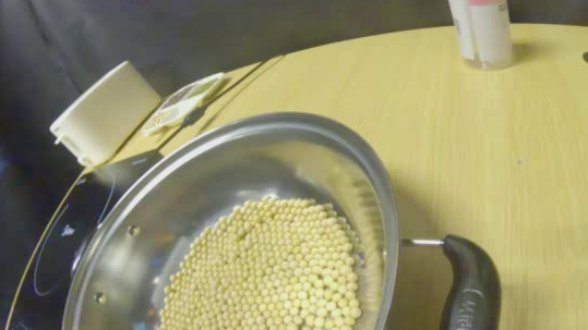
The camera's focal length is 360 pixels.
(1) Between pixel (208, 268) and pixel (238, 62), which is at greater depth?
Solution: pixel (238, 62)
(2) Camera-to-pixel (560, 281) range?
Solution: 14.6 cm
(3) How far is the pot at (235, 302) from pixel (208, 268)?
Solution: 4.8 cm
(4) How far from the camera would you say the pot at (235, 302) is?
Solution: 24.4 cm
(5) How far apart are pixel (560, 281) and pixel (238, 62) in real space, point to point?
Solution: 67.2 cm
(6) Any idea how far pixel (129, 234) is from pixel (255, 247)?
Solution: 12.5 cm
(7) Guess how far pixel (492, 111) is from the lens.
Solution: 28.4 cm
